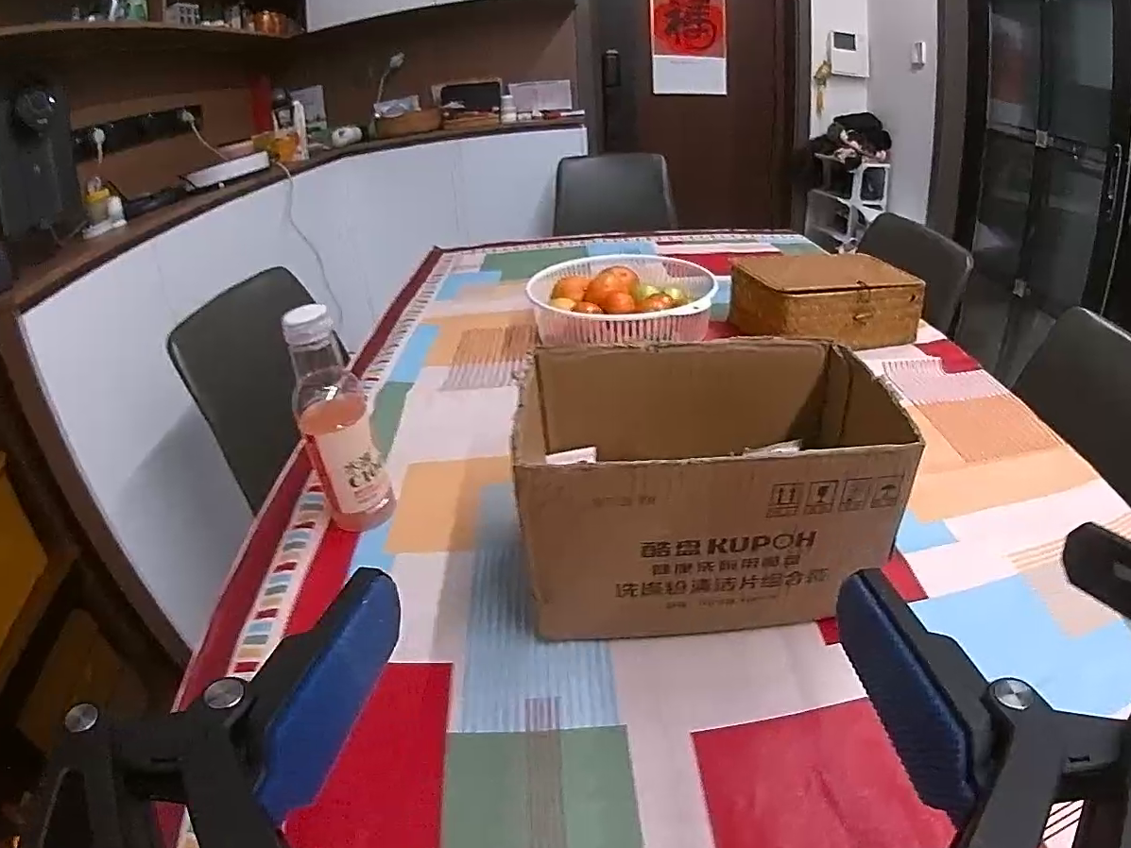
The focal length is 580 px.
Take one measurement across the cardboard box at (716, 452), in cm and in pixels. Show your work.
Physical size: about 20.4 cm
Opposite edges: (712, 341), (724, 628)
Apparent size = sqrt((724 - 712)^2 + (628 - 341)^2) = 287 px
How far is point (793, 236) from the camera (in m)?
1.301
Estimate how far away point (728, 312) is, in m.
0.868
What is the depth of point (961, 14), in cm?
140.7
